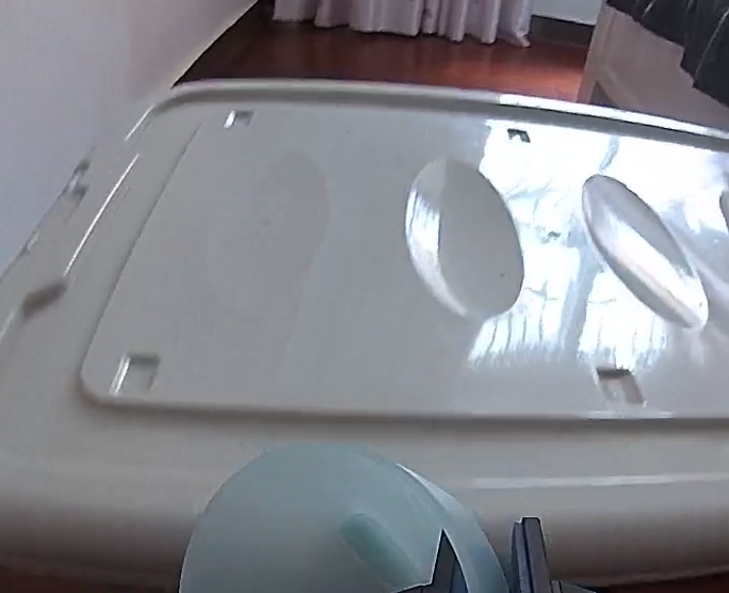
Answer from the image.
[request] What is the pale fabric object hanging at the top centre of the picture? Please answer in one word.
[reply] Curtain
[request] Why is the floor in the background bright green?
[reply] The floor in the background is not bright green; it is reddish-brown.
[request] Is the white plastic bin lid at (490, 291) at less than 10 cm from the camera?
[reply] no
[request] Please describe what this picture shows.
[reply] The picture shows a glossy off-white plastic surface with oval recesses in a room with a reddish-brown floor, with a translucent pale teal rounded object and dark gripper tips in the foreground.
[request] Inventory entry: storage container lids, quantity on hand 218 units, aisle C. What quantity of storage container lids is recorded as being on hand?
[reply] The recorded quantity on hand is 218 units.
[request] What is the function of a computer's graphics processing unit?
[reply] A graphics processing unit performs many calculations in parallel, chiefly to render images and video.
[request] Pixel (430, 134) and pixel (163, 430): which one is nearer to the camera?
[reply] pixel (163, 430)
